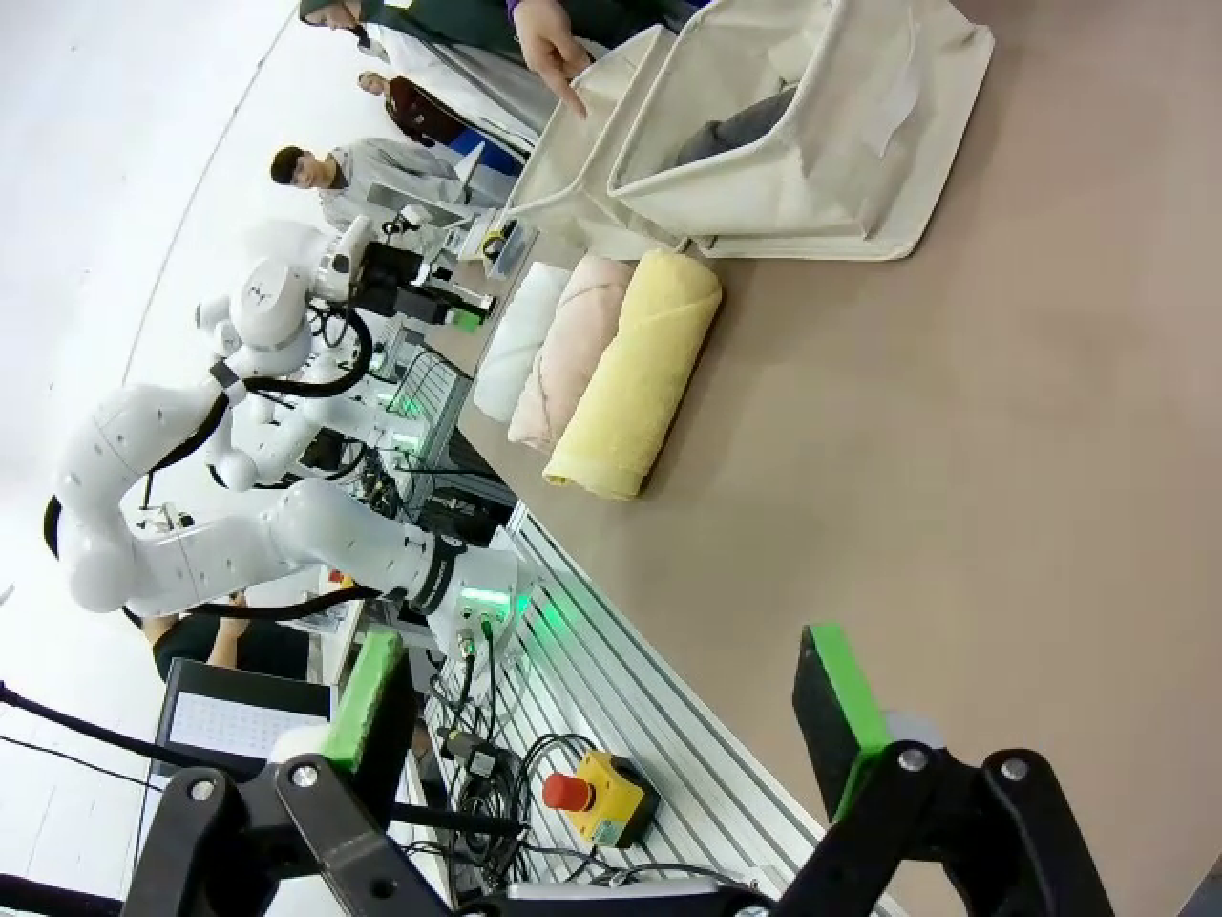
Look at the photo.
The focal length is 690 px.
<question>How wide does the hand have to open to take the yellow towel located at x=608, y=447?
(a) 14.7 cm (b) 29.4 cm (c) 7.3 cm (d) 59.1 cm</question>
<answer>c</answer>
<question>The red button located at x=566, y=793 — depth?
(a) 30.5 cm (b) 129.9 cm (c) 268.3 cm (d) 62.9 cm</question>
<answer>d</answer>
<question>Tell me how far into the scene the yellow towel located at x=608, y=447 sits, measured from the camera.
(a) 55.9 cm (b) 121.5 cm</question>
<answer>a</answer>
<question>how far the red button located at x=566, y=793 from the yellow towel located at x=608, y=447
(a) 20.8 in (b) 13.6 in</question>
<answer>b</answer>
